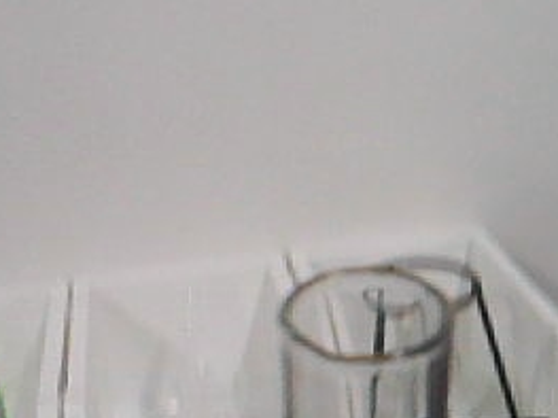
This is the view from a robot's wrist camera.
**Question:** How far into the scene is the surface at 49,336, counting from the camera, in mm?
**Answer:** 694

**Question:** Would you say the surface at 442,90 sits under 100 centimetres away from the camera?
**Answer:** yes

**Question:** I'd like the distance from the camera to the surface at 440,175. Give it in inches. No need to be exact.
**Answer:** 31

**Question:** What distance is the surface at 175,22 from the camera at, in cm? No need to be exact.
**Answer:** 72

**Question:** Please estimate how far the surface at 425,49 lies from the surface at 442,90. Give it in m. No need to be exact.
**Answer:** 0.03

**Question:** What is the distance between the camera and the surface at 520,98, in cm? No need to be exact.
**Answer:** 78

